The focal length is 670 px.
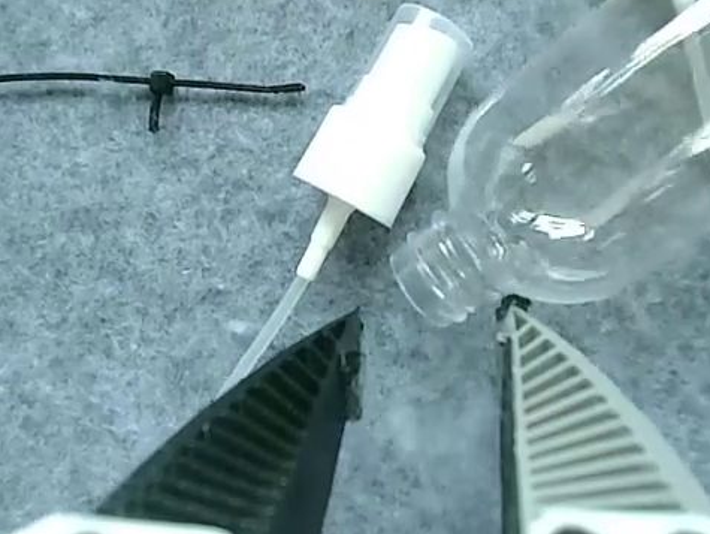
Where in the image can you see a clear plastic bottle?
(621, 145)

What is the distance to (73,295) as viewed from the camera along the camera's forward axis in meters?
0.170

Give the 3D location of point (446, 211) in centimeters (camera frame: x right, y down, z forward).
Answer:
(2.0, -1.2, 14.5)

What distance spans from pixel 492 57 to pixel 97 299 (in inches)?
4.31

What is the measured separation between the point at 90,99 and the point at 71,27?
0.064ft

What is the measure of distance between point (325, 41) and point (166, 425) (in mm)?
97

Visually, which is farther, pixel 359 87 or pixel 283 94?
pixel 283 94

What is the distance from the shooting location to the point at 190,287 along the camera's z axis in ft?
0.531

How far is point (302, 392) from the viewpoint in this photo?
11.3 centimetres

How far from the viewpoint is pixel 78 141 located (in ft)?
0.557

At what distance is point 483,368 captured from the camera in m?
0.144

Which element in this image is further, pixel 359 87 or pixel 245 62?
pixel 245 62

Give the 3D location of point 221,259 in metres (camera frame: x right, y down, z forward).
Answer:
(-0.031, -0.002, 0.160)

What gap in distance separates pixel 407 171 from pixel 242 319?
5.4 cm

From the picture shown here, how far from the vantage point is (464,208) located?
0.141 m

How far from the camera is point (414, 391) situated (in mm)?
148

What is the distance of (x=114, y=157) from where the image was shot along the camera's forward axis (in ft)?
0.549

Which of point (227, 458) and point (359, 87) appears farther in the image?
point (359, 87)
